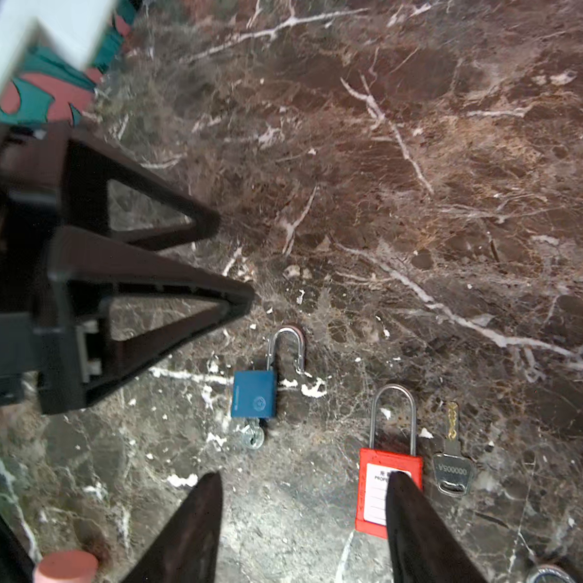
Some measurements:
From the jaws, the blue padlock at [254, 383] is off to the left as seen in the photo.
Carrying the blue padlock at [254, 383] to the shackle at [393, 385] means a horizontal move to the right in the frame.
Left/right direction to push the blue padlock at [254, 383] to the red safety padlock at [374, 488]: right.
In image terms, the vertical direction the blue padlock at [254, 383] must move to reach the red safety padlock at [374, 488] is down.
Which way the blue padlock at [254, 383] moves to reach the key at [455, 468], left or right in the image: right.
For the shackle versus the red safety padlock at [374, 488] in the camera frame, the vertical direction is up.
